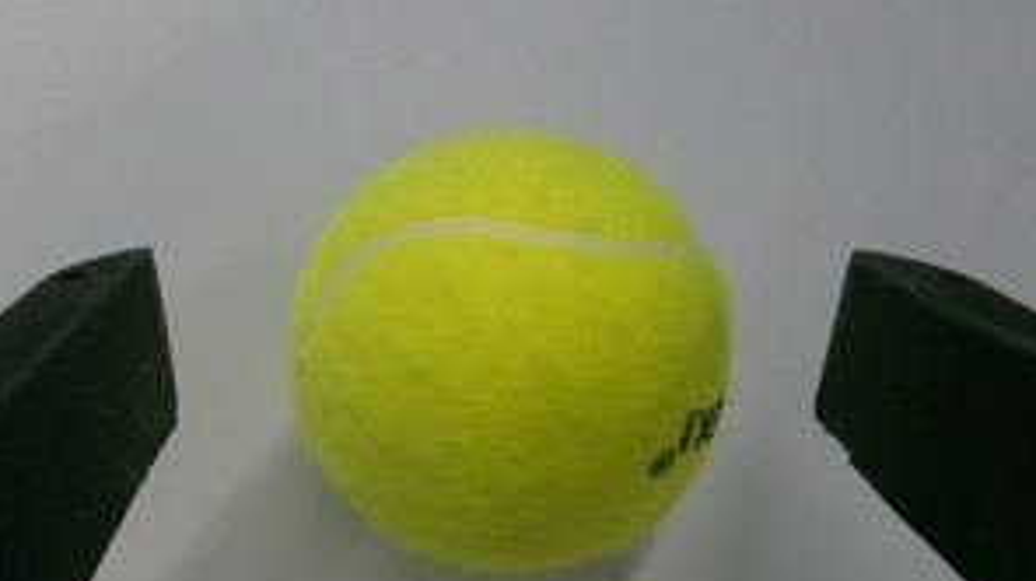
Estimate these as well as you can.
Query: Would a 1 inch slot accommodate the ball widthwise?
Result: no
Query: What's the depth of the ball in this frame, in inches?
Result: It's about 3.4 inches away.
